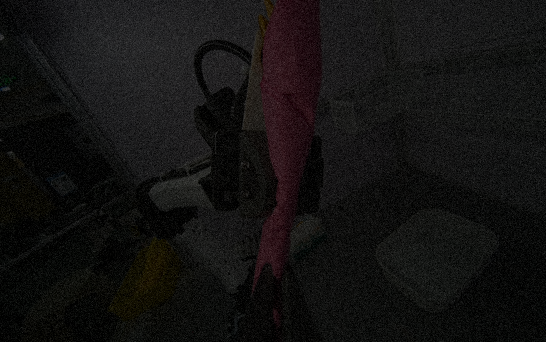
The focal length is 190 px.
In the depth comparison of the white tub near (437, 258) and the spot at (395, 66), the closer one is the white tub near (437, 258).
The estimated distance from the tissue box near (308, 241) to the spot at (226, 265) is 30 centimeters.
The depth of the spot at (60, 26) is 52 centimeters.
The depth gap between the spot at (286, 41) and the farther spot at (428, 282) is 37 centimeters.
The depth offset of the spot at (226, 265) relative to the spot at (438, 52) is -13 centimeters.
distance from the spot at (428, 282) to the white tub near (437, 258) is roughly 7 centimeters
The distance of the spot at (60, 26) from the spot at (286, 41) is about 78 centimeters.
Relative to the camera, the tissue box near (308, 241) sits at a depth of 64 centimeters.
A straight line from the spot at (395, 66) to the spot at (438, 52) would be 16 centimeters long.
